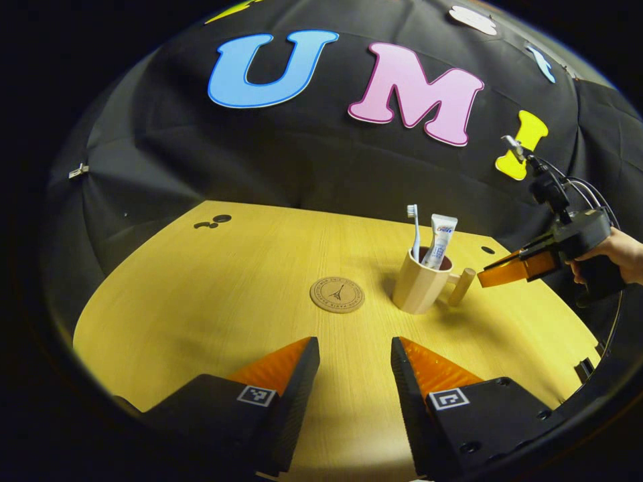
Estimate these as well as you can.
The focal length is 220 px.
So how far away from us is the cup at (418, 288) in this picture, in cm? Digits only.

28.8

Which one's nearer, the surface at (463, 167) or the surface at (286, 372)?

surface at (286, 372)

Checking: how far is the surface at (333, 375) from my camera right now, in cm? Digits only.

20.6

